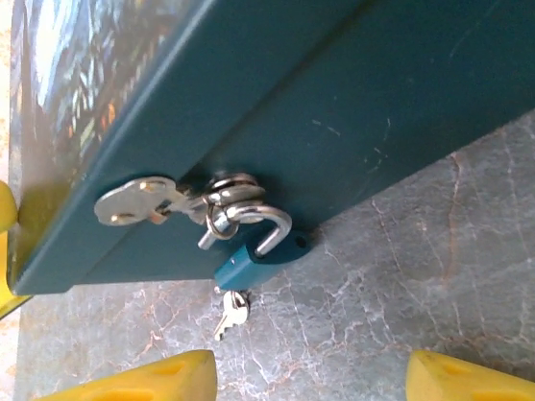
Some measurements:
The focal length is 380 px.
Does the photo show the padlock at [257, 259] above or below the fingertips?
Above
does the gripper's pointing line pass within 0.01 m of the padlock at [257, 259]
No
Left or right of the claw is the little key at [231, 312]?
Left
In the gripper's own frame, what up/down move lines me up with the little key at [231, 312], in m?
0.031 m down
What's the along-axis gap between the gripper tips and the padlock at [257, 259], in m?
0.028 m
